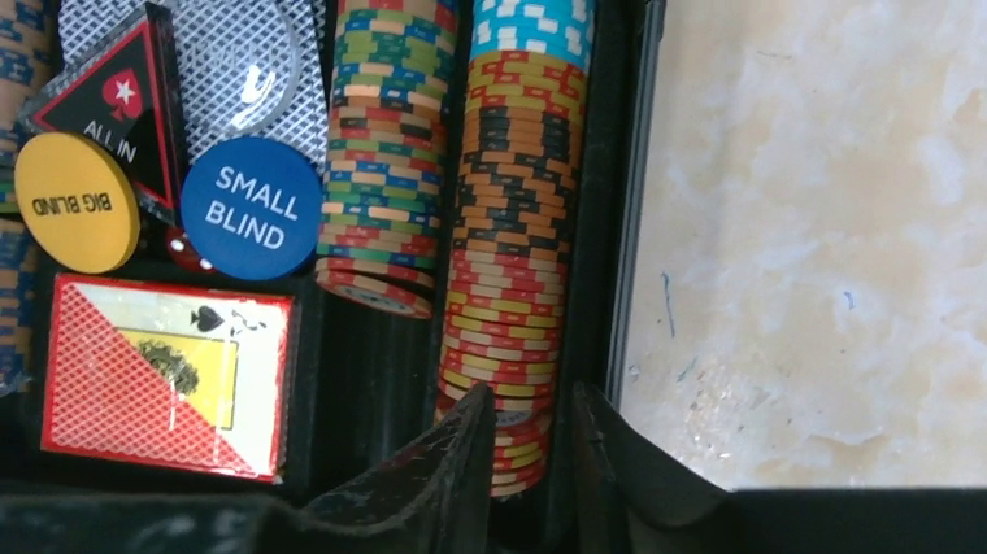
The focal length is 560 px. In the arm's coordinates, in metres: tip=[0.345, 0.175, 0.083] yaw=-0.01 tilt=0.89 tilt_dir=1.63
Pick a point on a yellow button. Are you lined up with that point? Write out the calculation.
Yellow button: at (74, 191)
Spot straight below the gripper: (544, 382)
Error right in the image ~ -0.161 m
Error up in the image ~ 0.062 m
Image right, in the arm's axes = (cos(yaw), sin(yaw)) = (cos(-0.01), sin(-0.01)) = (1.000, -0.010)
Image up, in the arm's axes = (-sin(yaw), cos(yaw)) = (0.010, 1.000)
Move = error right * image right + error up * image up = -0.161 * (1.000, -0.010) + 0.062 * (0.010, 1.000) = (-0.160, 0.064) m
Target = tip + move = (0.345, 0.175) + (-0.160, 0.064) = (0.185, 0.239) m
Distance to move = sqrt((-0.160)**2 + 0.064**2) = 0.172 m
Lined up (within 0.02 m)? 0.172 >= 0.02, so no
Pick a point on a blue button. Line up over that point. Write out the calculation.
Blue button: at (249, 206)
Spot straight below the gripper: (544, 382)
Error right in the image ~ -0.101 m
Error up in the image ~ 0.058 m
Image right, in the arm's axes = (cos(yaw), sin(yaw)) = (cos(-0.01), sin(-0.01)) = (1.000, -0.010)
Image up, in the arm's axes = (-sin(yaw), cos(yaw)) = (0.010, 1.000)
Move = error right * image right + error up * image up = -0.101 * (1.000, -0.010) + 0.058 * (0.010, 1.000) = (-0.100, 0.059) m
Target = tip + move = (0.345, 0.175) + (-0.100, 0.059) = (0.245, 0.234) m
Distance to move = sqrt((-0.100)**2 + 0.059**2) = 0.116 m
Already lined up (within 0.02 m)? 0.116 >= 0.02, so no
